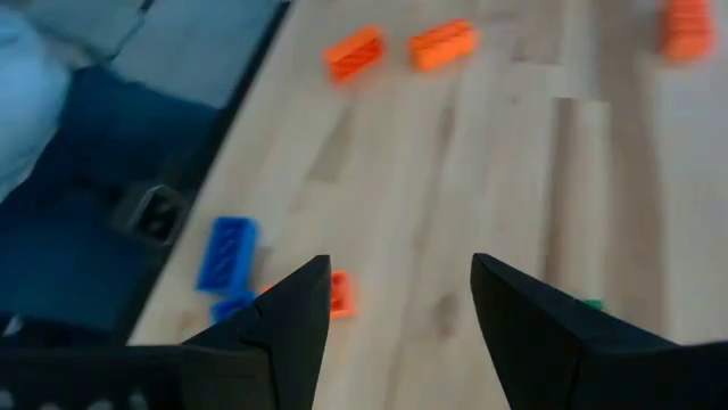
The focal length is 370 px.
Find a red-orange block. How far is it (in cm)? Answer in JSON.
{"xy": [357, 51], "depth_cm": 37.4}
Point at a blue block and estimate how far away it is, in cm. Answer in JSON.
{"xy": [231, 246], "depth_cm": 30.7}
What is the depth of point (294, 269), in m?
0.311
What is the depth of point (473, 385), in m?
0.256
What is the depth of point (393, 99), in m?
0.372
